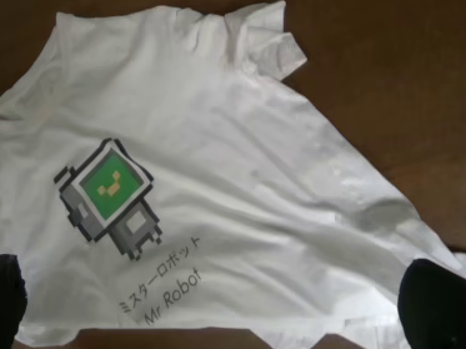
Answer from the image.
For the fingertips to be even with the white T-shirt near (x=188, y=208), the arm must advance 298 mm.
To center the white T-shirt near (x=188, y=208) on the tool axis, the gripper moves 28 mm left and 192 mm down.
